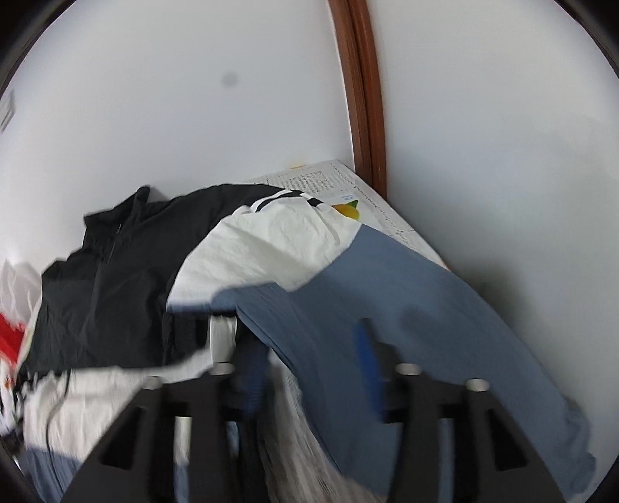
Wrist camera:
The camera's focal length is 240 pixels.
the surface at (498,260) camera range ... 0.261 metres
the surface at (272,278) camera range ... 0.212 metres
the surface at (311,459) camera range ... 0.124 metres
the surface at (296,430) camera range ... 0.132 metres
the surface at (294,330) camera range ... 0.167 metres
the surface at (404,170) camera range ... 0.405 metres
